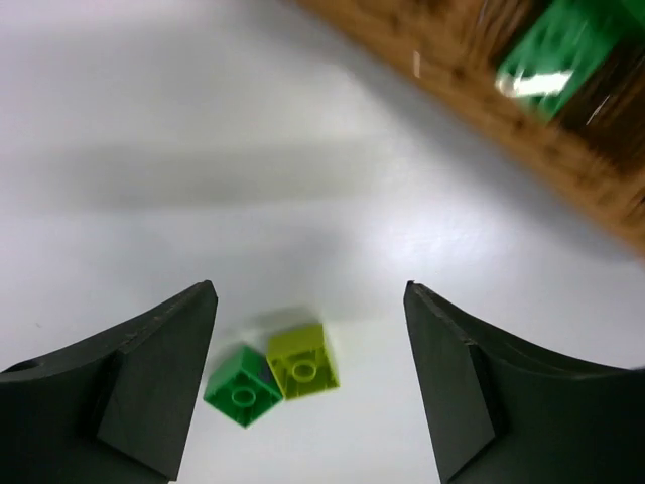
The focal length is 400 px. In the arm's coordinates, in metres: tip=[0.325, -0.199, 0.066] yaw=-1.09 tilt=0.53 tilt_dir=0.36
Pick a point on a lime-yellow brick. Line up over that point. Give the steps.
Lime-yellow brick: at (300, 360)
Where the gripper would land: (305, 243)
Offset right in the picture ~ -0.004 m
Offset up in the picture ~ -0.059 m
Picture right, in the arm's axes = (cos(yaw), sin(yaw)) = (cos(-1.09), sin(-1.09)) = (0.462, -0.887)
Picture up, in the arm's axes = (-sin(yaw), cos(yaw)) = (0.887, 0.462)
Move = offset right * picture right + offset up * picture up = -0.004 * (0.462, -0.887) + (-0.059) * (0.887, 0.462) = (-0.054, -0.024) m
Goal = tip + move = (0.325, -0.199) + (-0.054, -0.024) = (0.271, -0.223) m
Distance to move = sqrt((-0.054)**2 + (-0.024)**2) = 0.059 m
Already lined up (within 0.02 m)? 0.059 >= 0.02, so no
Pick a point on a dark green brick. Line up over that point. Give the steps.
Dark green brick: at (242, 386)
Where the gripper would land: (305, 243)
Offset right in the picture ~ -0.036 m
Offset up in the picture ~ -0.075 m
Picture right, in the arm's axes = (cos(yaw), sin(yaw)) = (cos(-1.09), sin(-1.09)) = (0.462, -0.887)
Picture up, in the arm's axes = (-sin(yaw), cos(yaw)) = (0.887, 0.462)
Move = offset right * picture right + offset up * picture up = -0.036 * (0.462, -0.887) + (-0.075) * (0.887, 0.462) = (-0.083, -0.003) m
Goal = tip + move = (0.325, -0.199) + (-0.083, -0.003) = (0.242, -0.202) m
Distance to move = sqrt((-0.083)**2 + (-0.003)**2) = 0.083 m
Already lined up (within 0.02 m)? 0.083 >= 0.02, so no
